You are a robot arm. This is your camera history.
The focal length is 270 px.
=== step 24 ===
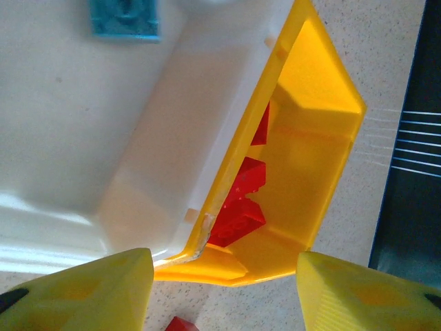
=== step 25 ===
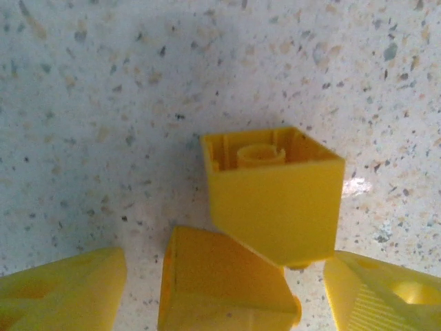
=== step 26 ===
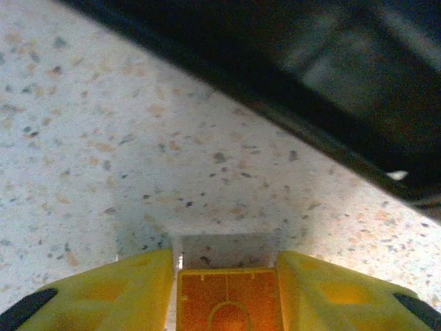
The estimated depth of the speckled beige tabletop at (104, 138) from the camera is 78 millimetres.
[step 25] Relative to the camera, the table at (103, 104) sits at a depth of 79 millimetres.
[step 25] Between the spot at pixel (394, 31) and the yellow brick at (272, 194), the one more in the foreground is the yellow brick at (272, 194).
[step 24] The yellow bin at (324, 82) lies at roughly 195 millimetres from the camera.
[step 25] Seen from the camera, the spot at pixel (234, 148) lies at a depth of 86 millimetres.
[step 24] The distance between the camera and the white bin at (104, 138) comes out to 161 millimetres.
